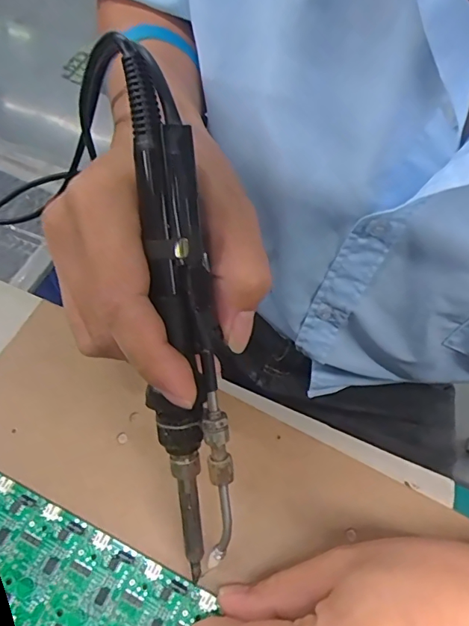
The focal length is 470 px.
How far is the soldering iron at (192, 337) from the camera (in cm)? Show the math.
Edge pixels: (148, 57), (209, 570)
Physical span parallel to the image plane ≈ 20.1 cm
Span in pixels = √((209 - 148)² + (570 - 57)²) = 517 px
Distance from the camera = focal length × physical span / span in pixels = 470 × 20.1 / 517 = 18.3 cm
